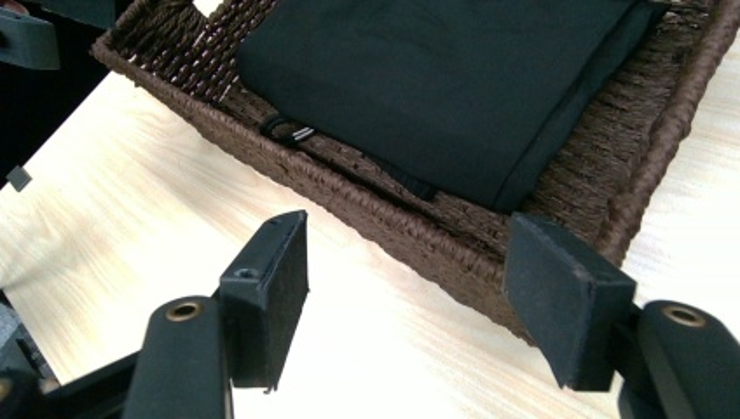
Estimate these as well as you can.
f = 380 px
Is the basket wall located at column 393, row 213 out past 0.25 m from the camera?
no

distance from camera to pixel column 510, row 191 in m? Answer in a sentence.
The picture puts pixel column 510, row 191 at a depth of 0.221 m.

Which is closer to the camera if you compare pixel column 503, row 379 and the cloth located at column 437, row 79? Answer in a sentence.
Pixel column 503, row 379 and the cloth located at column 437, row 79 differ in depth, and the closer of them is pixel column 503, row 379.

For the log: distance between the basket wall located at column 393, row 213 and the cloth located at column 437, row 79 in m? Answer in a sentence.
The distance from the basket wall located at column 393, row 213 to the cloth located at column 437, row 79 is 0.148 m.

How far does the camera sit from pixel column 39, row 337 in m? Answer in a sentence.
The z-distance from the camera to pixel column 39, row 337 is 0.353 m.

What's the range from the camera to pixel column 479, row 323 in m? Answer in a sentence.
Pixel column 479, row 323 is at a depth of 0.239 m.

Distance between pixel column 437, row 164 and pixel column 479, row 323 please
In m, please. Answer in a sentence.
The distance of pixel column 437, row 164 from pixel column 479, row 323 is about 0.104 m.

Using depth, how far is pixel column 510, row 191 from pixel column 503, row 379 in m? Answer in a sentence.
The actual distance between pixel column 510, row 191 and pixel column 503, row 379 is close to 0.111 m.

